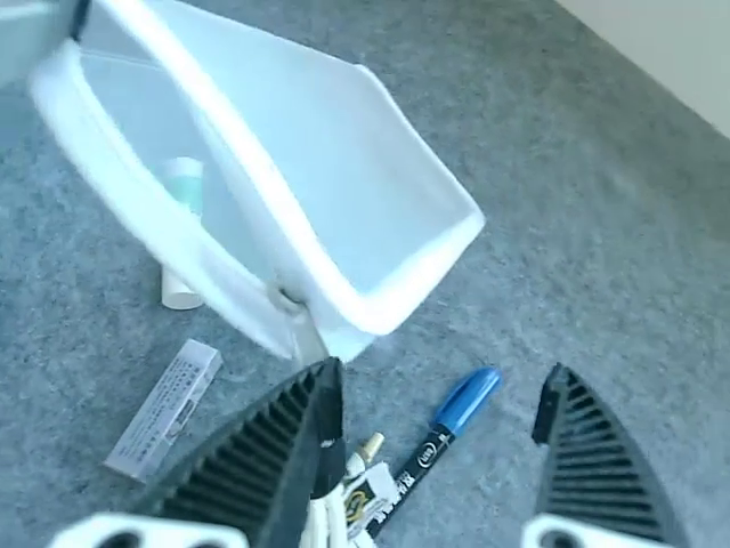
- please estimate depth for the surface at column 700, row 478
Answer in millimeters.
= 261
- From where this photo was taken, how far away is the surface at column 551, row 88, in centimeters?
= 38.7
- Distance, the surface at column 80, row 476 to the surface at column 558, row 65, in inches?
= 16.0
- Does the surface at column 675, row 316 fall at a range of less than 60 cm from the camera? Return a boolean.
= true
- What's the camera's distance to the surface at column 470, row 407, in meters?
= 0.247
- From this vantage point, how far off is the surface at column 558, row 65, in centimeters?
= 40.2
